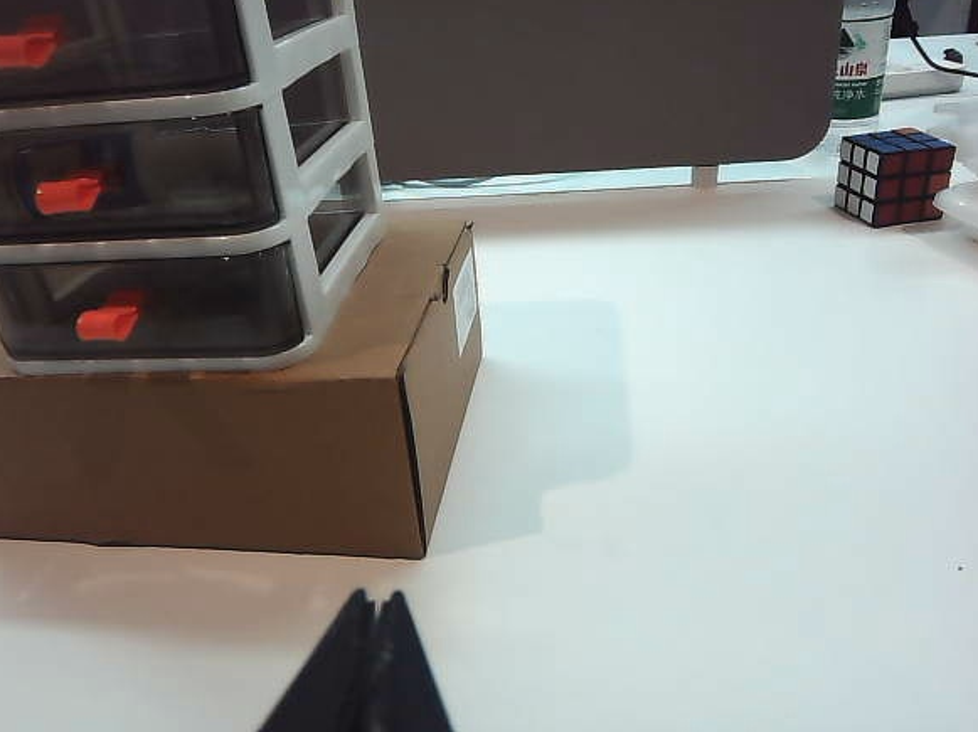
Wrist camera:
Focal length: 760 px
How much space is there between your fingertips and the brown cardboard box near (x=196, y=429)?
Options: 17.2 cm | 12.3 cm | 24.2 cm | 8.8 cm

24.2 cm

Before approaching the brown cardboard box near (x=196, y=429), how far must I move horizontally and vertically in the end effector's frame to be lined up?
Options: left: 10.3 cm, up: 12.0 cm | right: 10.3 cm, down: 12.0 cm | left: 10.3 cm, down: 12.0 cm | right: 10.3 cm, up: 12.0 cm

left: 10.3 cm, down: 12.0 cm

